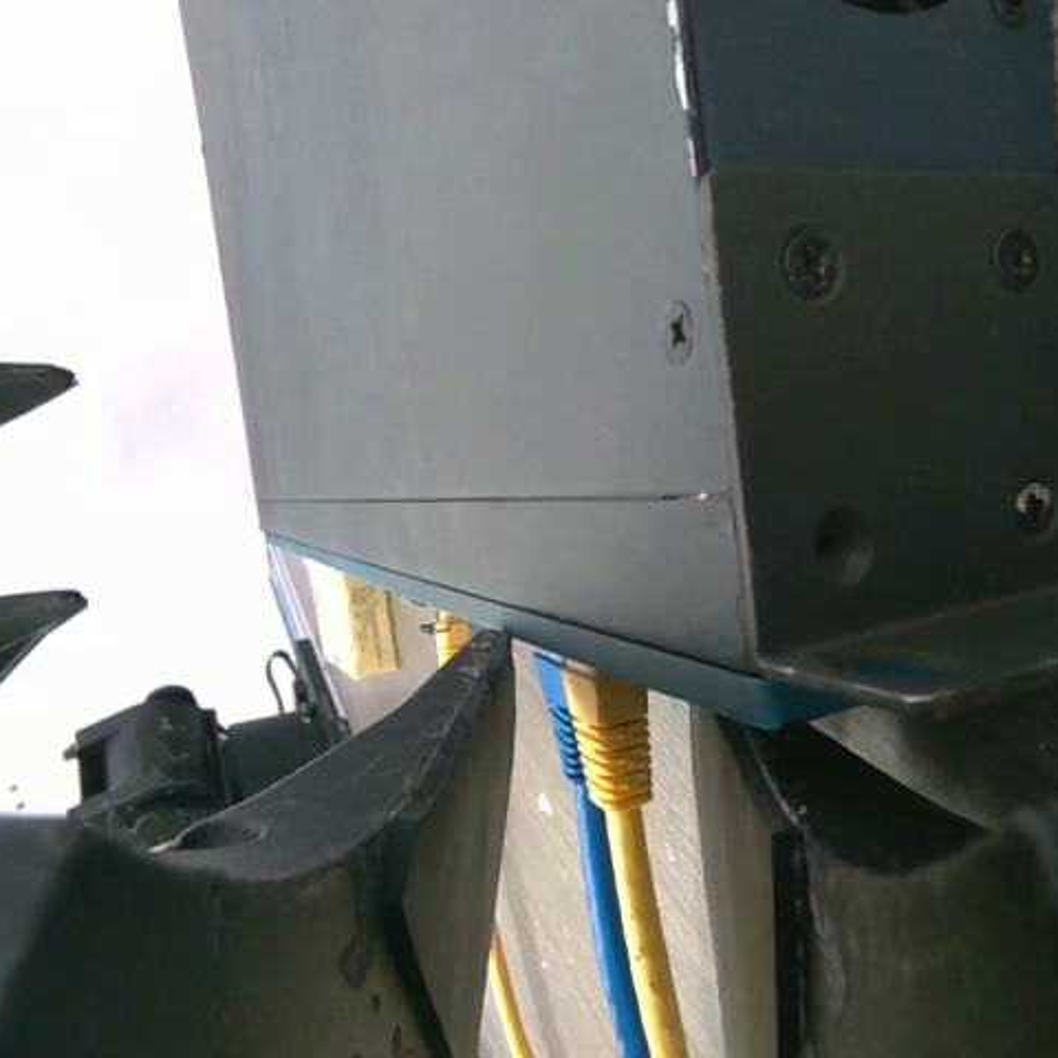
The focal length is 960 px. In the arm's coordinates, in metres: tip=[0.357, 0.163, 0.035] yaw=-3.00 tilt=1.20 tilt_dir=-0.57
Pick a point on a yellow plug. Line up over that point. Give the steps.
Yellow plug: pixel (611, 739)
Going straight down, the gripper lands at: (599, 656)
Gap right in the image ~ 0.010 m
Gap up in the image ~ -0.009 m
Image right, in the arm's axes = (cos(yaw), sin(yaw)) = (cos(-3.00), sin(-3.00)) = (-0.990, -0.141)
Image up, in the arm's axes = (-sin(yaw), cos(yaw)) = (0.141, -0.990)
Move = gap right * image right + gap up * image up = 0.010 * (-0.990, -0.141) + (-0.009) * (0.141, -0.990) = (-0.011, 0.007) m
New position = tip + move = (0.357, 0.163) + (-0.011, 0.007) = (0.346, 0.170) m
Distance to move = sqrt((-0.011)**2 + 0.007**2) = 0.013 m
Lined up to begin with (within 0.02 m)? 0.013 < 0.02, so yes
